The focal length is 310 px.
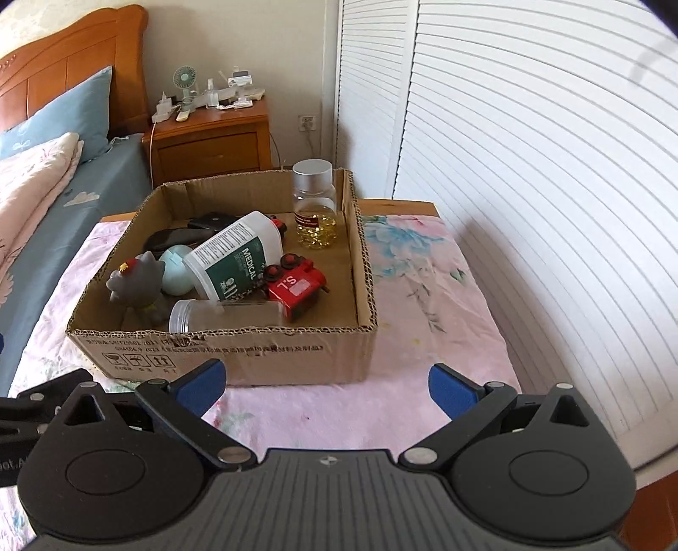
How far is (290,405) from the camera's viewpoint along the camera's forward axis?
249 mm

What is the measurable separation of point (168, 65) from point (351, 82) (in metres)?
0.825

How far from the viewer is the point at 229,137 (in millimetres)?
1009

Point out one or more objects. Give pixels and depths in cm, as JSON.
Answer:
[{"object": "wooden nightstand", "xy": [212, 140], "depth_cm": 99.8}, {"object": "floral cloth", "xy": [423, 276], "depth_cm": 34.9}]

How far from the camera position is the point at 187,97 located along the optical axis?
3.365 ft

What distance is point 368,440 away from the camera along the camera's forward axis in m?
0.229

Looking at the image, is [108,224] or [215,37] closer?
[108,224]

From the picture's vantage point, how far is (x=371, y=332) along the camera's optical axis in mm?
204

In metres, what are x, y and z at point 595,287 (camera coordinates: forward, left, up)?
(0.273, -0.317, 0.004)

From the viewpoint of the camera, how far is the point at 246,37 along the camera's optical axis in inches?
40.51

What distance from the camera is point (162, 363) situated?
22.3 cm

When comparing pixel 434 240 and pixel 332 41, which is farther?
pixel 332 41

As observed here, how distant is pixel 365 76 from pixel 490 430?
115.9 centimetres

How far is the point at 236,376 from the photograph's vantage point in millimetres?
239

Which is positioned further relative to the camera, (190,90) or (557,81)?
(190,90)

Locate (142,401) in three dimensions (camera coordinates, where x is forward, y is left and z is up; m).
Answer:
(0.073, 0.051, -0.031)

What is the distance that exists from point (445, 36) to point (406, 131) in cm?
28.0

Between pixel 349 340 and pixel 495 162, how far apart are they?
15.75 inches
